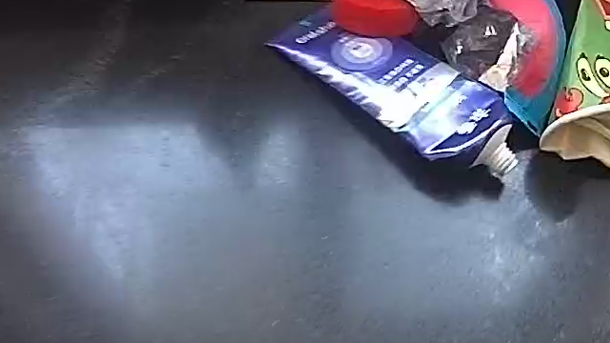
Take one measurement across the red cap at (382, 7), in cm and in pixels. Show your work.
True size: about 4.4 cm
Edges: (331, 3), (414, 10)
Apparent size = sqrt((414 - 331)^2 + (10 - 3)^2) = 83 px
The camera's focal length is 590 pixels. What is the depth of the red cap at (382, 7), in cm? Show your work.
Distance = focal length * true size / apparent size = 590 * 4.4 / 83 = 31.3 cm
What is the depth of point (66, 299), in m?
0.225
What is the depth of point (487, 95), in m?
0.274
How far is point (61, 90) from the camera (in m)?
0.285
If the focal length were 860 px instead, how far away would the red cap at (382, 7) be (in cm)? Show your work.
Distance = focal length * true size / apparent size = 860 * 4.4 / 83 = 45.6 cm
